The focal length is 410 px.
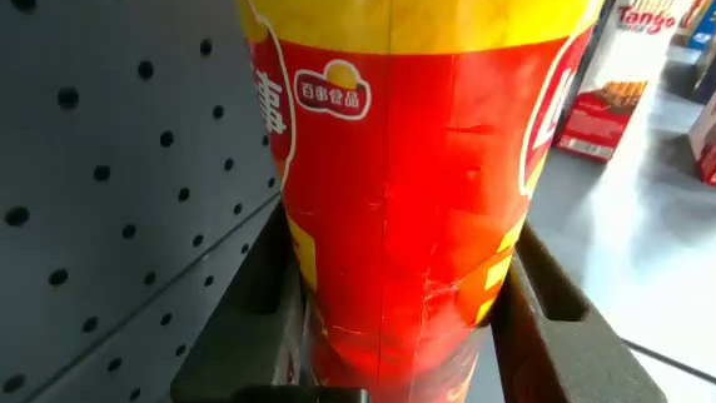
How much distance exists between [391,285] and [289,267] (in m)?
0.027

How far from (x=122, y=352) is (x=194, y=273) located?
0.041 meters

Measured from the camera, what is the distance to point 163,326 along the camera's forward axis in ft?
0.573

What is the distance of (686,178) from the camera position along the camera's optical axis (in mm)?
336

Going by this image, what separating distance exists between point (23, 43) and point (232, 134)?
80mm

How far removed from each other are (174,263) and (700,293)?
298 mm

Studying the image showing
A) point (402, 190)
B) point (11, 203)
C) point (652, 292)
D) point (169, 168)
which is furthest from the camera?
point (652, 292)

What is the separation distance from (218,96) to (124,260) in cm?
7.0

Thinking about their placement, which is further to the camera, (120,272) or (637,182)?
(637,182)

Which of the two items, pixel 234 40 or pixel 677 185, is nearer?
pixel 234 40

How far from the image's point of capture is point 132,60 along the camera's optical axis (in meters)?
0.125

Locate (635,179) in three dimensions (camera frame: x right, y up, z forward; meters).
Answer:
(0.225, 0.018, 0.330)

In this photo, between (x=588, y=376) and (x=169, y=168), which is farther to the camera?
(x=169, y=168)

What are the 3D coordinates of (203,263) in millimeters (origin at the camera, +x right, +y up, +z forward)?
(-70, -28, 185)

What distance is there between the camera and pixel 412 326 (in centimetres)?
8.1

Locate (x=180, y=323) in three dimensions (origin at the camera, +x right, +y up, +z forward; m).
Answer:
(-0.081, -0.056, 0.185)

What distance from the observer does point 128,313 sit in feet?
0.513

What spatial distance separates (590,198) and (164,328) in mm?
298

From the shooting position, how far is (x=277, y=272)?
0.090m

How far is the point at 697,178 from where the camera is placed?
0.336 meters

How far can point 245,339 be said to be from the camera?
73 mm

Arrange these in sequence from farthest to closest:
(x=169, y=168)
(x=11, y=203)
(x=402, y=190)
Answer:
(x=169, y=168), (x=11, y=203), (x=402, y=190)

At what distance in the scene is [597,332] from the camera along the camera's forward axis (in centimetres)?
7.5
